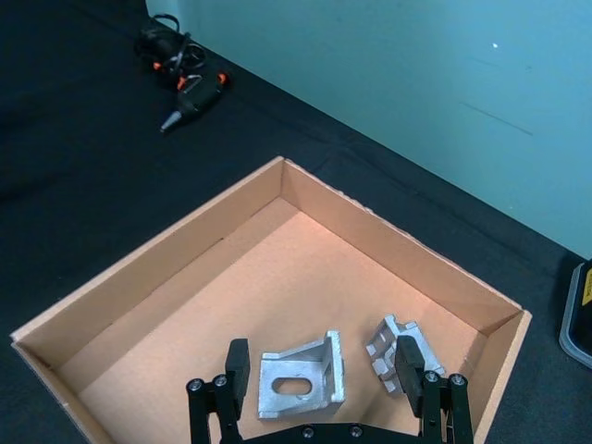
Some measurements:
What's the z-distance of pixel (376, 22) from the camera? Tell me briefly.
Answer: Looks like 23.3 inches.
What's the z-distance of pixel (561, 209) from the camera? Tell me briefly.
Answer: Looks like 22.0 inches.
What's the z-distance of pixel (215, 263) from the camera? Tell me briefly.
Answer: Looks like 10.2 inches.
